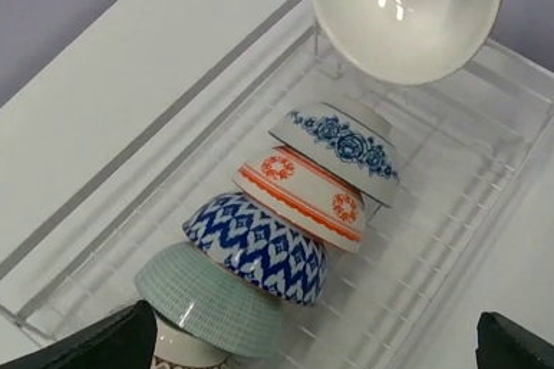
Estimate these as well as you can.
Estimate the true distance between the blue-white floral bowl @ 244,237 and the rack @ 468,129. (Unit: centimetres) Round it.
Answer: 32 centimeters.
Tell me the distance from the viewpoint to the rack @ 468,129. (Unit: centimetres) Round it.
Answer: 59 centimeters.
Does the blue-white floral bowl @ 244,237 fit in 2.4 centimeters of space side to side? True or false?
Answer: False.
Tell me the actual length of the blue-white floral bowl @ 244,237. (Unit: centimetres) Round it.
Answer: 10 centimeters.
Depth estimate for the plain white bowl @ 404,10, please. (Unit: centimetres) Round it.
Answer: 33 centimeters.
